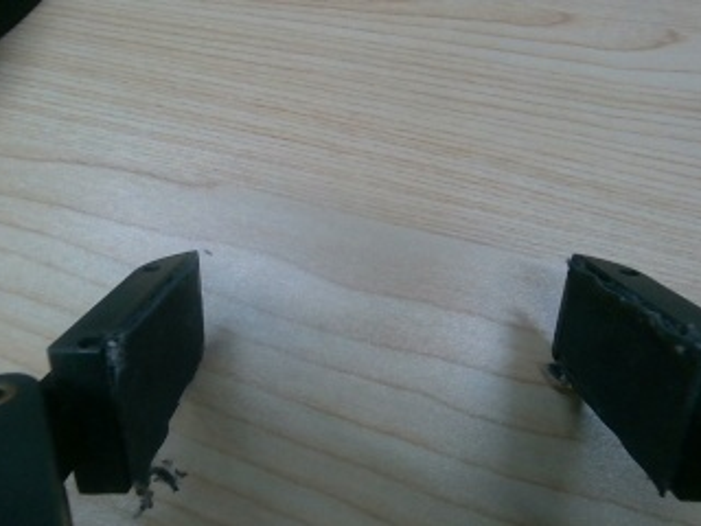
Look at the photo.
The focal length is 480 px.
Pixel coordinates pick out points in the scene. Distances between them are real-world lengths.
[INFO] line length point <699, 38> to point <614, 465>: 0.14 meters
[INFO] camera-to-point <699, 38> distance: 0.16 meters
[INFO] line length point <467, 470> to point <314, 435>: 0.03 meters
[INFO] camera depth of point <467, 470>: 0.09 meters
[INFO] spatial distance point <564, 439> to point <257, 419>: 0.06 meters
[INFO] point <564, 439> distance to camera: 0.10 meters
